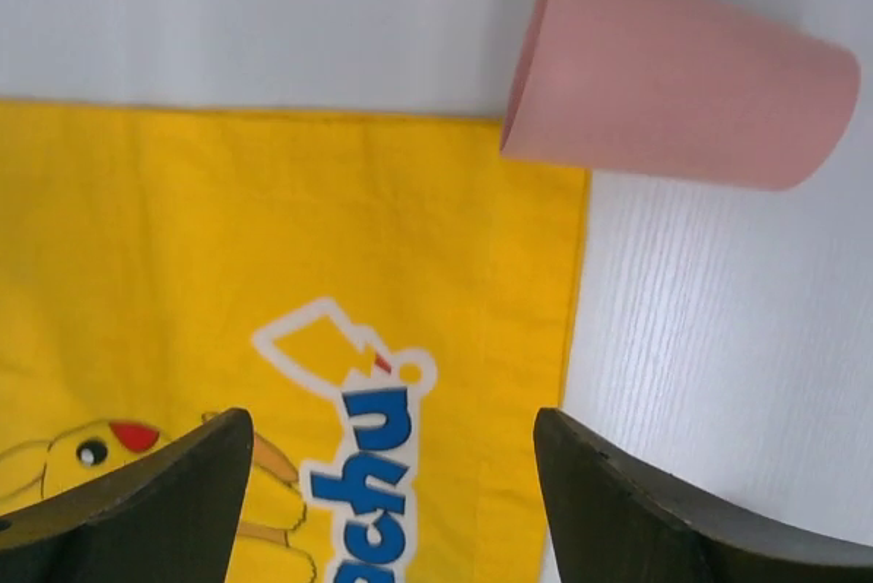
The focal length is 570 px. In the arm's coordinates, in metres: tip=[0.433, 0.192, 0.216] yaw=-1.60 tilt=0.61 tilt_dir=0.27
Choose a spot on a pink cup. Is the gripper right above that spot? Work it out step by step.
Pink cup: at (647, 76)
Spot straight below the gripper: (464, 278)
Offset right in the picture ≈ 0.073 m
Offset up in the picture ≈ 0.095 m
Picture right, in the arm's axes = (cos(yaw), sin(yaw)) = (cos(-1.60), sin(-1.60)) = (-0.029, -1.000)
Picture up, in the arm's axes = (-sin(yaw), cos(yaw)) = (1.000, -0.029)
Move = offset right * picture right + offset up * picture up = 0.073 * (-0.029, -1.000) + 0.095 * (1.000, -0.029) = (0.093, -0.076) m
New position = tip + move = (0.433, 0.192) + (0.093, -0.076) = (0.526, 0.116) m
Distance to move = sqrt(0.093^2 + (-0.076)^2) = 0.120 m
Lined up (within 0.02 m)? 0.120 >= 0.02, so no
